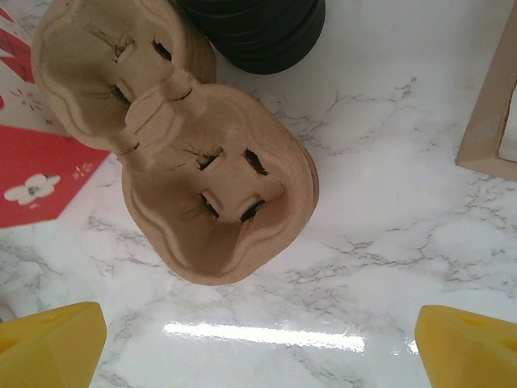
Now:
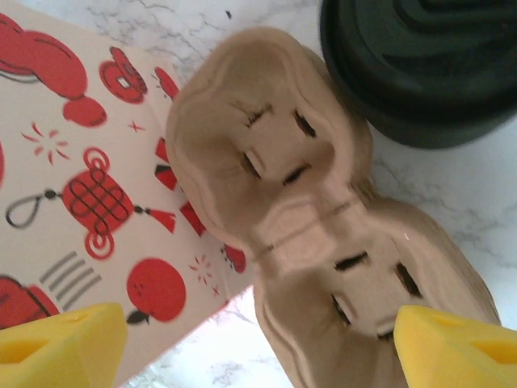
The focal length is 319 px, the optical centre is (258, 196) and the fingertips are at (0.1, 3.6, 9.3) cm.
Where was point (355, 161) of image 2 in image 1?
[188, 49]
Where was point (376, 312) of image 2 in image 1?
[235, 197]
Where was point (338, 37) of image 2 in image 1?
out of view
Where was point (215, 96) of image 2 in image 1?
[75, 20]
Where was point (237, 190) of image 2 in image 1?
[107, 110]
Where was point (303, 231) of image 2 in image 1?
[155, 114]
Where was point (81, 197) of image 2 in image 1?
out of view
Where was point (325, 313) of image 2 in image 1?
[194, 206]
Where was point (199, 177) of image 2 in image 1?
[67, 94]
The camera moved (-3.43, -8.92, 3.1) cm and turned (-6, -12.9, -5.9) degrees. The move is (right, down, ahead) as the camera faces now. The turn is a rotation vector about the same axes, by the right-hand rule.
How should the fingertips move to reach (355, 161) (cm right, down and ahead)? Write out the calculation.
Match in image 1: (188, 49)
Lens distortion: small
Corrected for the turn = (188, 49) rotated by (6, 12.9, 5.9) degrees = (277, 6)
Shift in y = 6 - 161 = -155 px
Pixels from centre = 6 - 196 = -190 px
Depth = (focal length · move down - pixels from centre · move ahead) / shift = (319 · (-8.92) - (-190) · 3.1) / (-155) = (-2845.48 - (-589)) / (-155) = -2256.48 / (-155) = 14.6 cm
Right of the camera = (x - centre x) · depth / focal length = (355 - 258) · 14.6 / 319 = 4.4 cm
Down from the camera = (y - centre y) · depth / focal length = (161 - 196) · 14.6 / 319 = -1.6 cm
Offset = (right, down, depth) - fingertips = (4.4, -1.6, 14.6) - (0.1, 3.6, 9.3) = (4.3, -5.2, 5.3) cm
Is that point where the fingertips would close? no
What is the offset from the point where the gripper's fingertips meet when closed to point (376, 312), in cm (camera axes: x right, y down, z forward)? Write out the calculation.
Match in image 1: (235, 197)
Lens distortion: small
Corrected for the turn = (235, 197) rotated by (6, 12.9, 5.9) degrees = (309, 165)
Shift in y = 165 - 312 = -147 px
Pixels from centre = 165 - 196 = -31 px
Depth = (focal length · move down - pixels from centre · move ahead) / shift = (319 · (-8.92) - (-31) · 3.1) / (-147) = (-2845.48 - (-96.1)) / (-147) = -2749.38 / (-147) = 18.7 cm
Right of the camera = (x - centre x) · depth / focal length = (376 - 258) · 18.7 / 319 = 6.9 cm
Down from the camera = (y - centre y) · depth / focal length = (312 - 196) · 18.7 / 319 = 6.8 cm
Offset = (right, down, depth) - fingertips = (6.9, 6.8, 18.7) - (0.1, 3.6, 9.3) = (6.8, 3.2, 9.4) cm
Is that point where the fingertips would close? no
